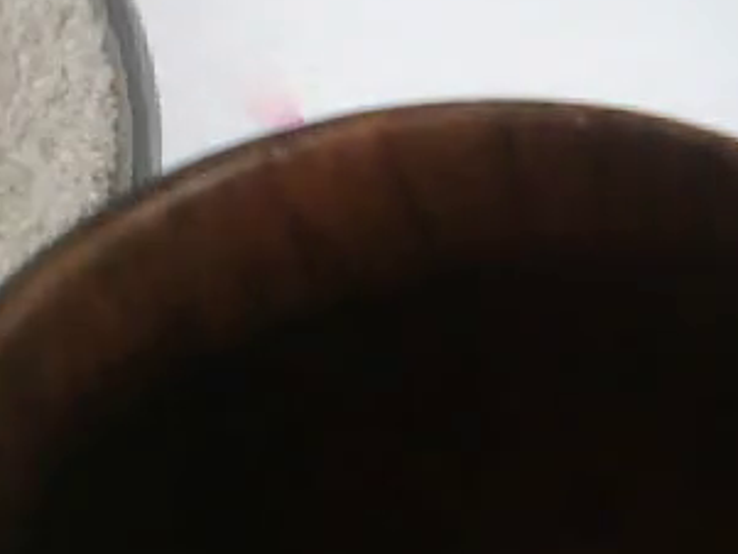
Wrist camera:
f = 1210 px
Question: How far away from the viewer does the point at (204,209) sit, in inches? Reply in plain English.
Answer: In this image, the depth of the point at (204,209) is roughly 4.0 in.

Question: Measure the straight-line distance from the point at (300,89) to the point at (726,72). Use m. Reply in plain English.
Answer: A straight line from the point at (300,89) to the point at (726,72) would be 0.198 m long.

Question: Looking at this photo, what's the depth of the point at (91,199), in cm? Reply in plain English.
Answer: The distance from the camera to the point at (91,199) is 30.7 cm.

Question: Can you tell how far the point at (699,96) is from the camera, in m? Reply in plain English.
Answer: From the viewpoint of this photo, the point at (699,96) is 0.472 m away.

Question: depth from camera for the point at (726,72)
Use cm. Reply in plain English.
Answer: The distance from the camera to the point at (726,72) is 48.3 cm.

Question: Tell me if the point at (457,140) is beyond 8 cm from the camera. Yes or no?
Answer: Yes.

